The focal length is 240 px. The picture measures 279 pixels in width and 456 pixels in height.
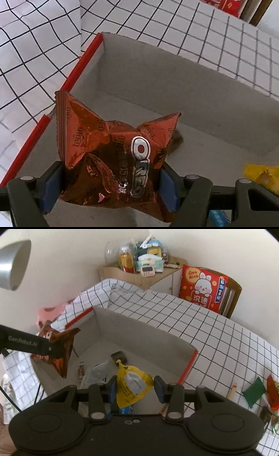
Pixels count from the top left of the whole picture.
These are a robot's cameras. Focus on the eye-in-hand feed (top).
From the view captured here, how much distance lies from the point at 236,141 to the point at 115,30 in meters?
0.275

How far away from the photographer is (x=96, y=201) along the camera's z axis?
0.122 meters

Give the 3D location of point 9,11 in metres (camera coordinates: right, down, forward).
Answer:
(-0.235, -0.191, 0.368)

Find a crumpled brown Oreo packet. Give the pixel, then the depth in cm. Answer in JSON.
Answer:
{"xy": [112, 151], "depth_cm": 11.8}

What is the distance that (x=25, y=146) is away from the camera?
0.570 feet

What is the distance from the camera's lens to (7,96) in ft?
0.998

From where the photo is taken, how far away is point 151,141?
0.123 meters

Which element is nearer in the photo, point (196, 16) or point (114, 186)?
point (114, 186)

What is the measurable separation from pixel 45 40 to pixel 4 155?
19.7 cm

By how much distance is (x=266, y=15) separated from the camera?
989 millimetres

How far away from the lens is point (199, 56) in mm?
408

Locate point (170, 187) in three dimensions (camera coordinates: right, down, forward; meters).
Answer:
(0.015, 0.034, 0.106)

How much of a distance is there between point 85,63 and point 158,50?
80 mm

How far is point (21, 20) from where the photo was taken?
0.355 metres

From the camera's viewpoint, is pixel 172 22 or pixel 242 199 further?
pixel 172 22

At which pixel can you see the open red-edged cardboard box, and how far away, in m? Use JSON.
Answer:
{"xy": [176, 87], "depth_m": 0.286}

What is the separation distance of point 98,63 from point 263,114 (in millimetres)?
207

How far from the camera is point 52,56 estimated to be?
13.94 inches

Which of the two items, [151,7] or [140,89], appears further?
[151,7]
